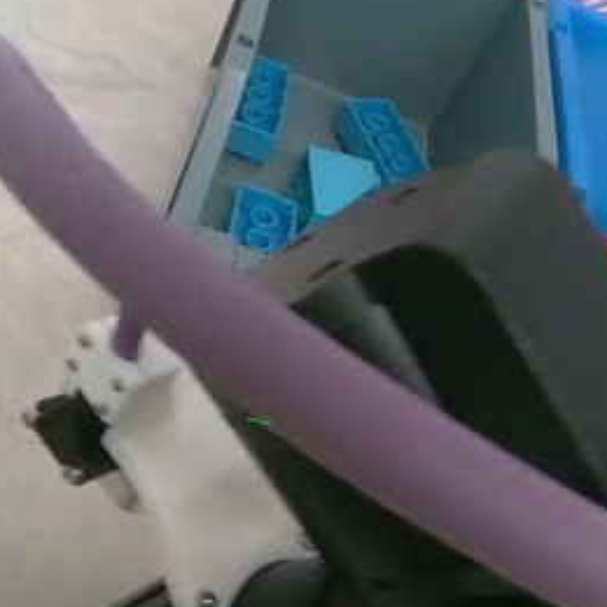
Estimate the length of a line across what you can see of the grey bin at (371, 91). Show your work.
True size ~ 15.3 cm
Edge pixels: (223, 36), (555, 159)
Size in the image = sqrt((555 - 223)**2 + (159 - 36)**2) = 354 px
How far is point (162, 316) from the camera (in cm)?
6.8
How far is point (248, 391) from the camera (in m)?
0.069
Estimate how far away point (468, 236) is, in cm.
12.6
